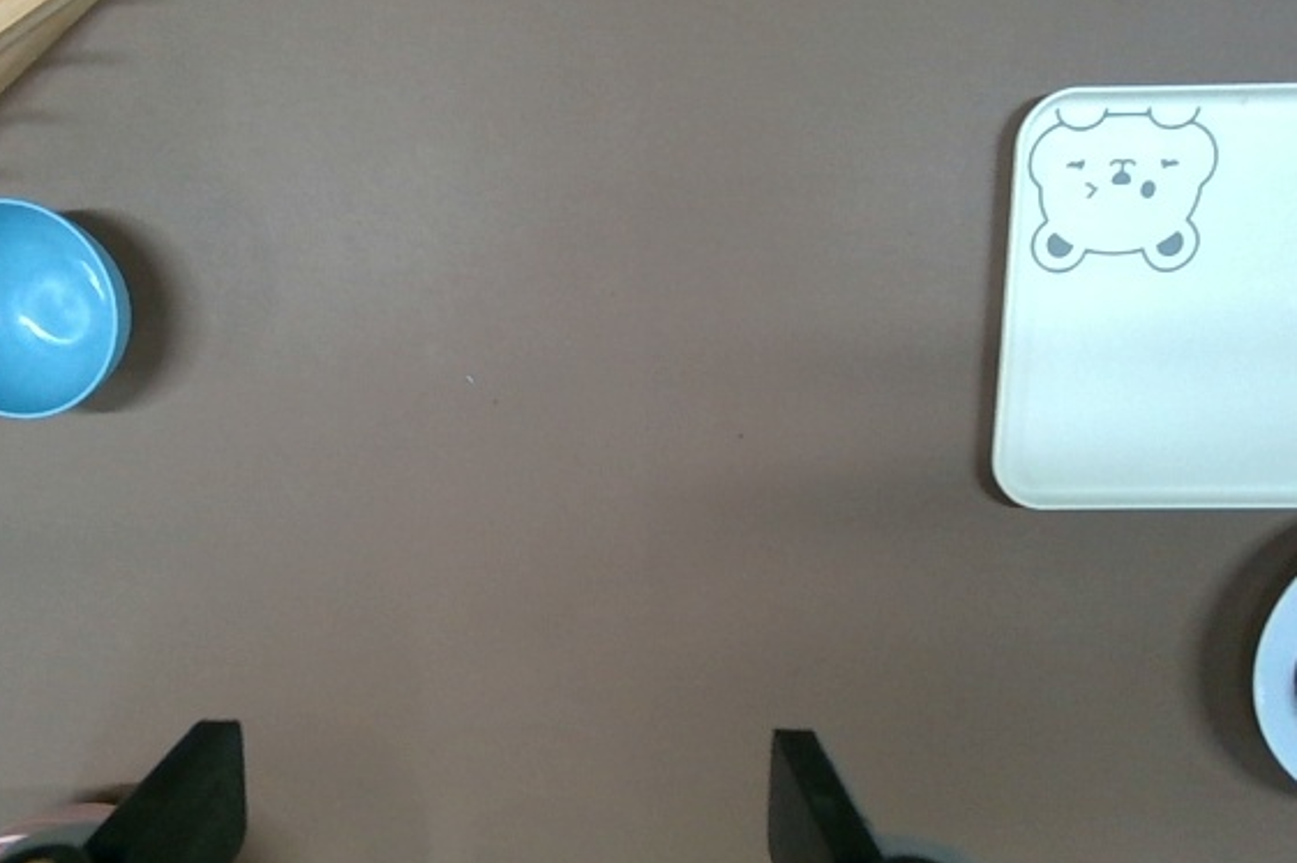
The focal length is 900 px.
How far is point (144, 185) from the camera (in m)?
0.586
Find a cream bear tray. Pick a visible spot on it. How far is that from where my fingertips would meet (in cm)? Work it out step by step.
Where the fingertips would meet: pixel (509, 777), depth: about 16.4 cm
Cream bear tray: pixel (1150, 273), depth: about 56.9 cm
Forward = object depth - fingertip depth = 56.9 - 16.4 = 40.5 cm
Right of the fingertips: about 38.5 cm
Down from the fingertips: about -16.9 cm
Total distance = sqrt(forward^2 + right^2 + down^2) = sqrt(40.5^2 + 38.5^2 + (-16.9)^2) = 58.4 cm
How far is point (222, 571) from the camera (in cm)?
63.1
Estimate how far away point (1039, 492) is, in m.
0.594
